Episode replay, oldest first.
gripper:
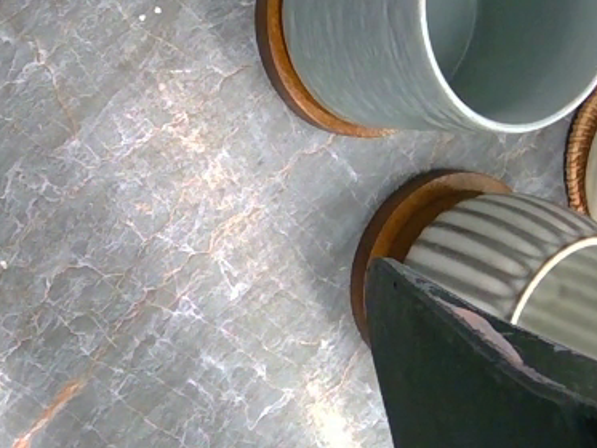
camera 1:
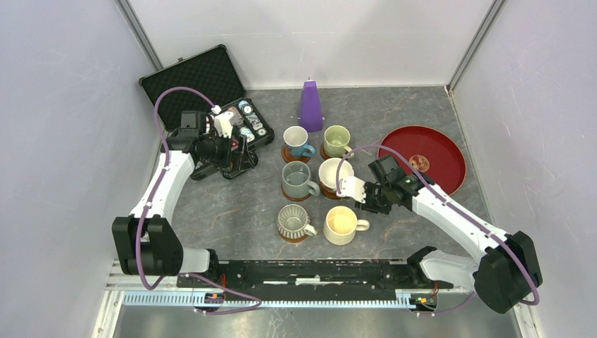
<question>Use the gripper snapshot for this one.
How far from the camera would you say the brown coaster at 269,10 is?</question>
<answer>29.2 cm</answer>
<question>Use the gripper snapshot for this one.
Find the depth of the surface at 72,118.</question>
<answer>26.9 cm</answer>
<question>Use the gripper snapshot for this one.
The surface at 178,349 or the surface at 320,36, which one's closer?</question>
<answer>the surface at 320,36</answer>
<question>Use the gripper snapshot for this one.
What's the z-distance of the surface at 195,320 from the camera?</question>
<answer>31.8 cm</answer>
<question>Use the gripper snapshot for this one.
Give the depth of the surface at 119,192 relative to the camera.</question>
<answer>28.6 cm</answer>
